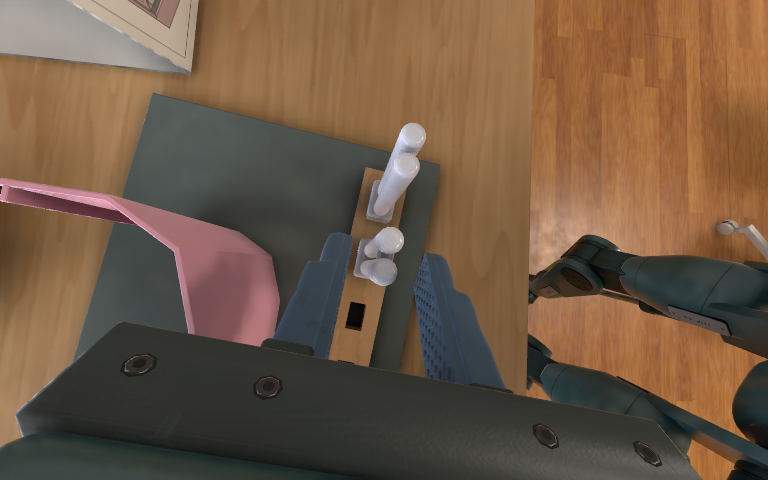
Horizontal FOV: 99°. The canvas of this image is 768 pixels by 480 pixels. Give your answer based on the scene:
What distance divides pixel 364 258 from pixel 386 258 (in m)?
0.12

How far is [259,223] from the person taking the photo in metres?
0.29

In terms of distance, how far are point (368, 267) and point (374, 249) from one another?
1.3 centimetres

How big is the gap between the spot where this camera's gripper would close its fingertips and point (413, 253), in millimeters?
156

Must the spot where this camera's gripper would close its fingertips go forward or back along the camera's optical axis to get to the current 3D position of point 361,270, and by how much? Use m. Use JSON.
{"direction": "forward", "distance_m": 0.093}

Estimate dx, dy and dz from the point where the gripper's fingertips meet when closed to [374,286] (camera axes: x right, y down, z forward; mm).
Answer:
(-9, 30, 133)

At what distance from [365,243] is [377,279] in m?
0.12

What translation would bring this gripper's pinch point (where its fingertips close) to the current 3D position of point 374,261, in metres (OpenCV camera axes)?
(-0.005, 0.000, -0.003)

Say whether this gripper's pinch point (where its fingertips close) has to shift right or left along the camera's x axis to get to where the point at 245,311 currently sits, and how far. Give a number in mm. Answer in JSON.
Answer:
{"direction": "left", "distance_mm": 83}

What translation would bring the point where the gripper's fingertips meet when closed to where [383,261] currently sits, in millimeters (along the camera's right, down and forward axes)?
(0, -1, -8)

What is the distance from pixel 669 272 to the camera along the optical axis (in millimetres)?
552

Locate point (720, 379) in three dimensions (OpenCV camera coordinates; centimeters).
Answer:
(132.8, 55.0, 128.9)

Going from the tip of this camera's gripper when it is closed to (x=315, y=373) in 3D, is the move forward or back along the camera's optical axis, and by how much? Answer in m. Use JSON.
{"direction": "back", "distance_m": 0.093}

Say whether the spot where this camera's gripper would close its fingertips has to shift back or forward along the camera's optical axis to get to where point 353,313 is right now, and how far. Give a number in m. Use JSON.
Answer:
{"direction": "forward", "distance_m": 0.144}

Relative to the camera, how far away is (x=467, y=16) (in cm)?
34.2

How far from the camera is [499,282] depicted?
326mm

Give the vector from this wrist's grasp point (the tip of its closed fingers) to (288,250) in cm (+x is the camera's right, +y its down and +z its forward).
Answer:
(-8.6, -0.1, 14.1)

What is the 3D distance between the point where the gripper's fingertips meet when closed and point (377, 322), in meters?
0.14

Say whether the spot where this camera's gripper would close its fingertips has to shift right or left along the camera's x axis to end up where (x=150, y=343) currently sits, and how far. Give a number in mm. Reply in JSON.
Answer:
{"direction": "left", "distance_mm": 41}

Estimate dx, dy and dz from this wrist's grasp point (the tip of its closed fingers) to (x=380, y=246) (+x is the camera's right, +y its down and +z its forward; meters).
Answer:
(-0.002, -0.007, -0.007)
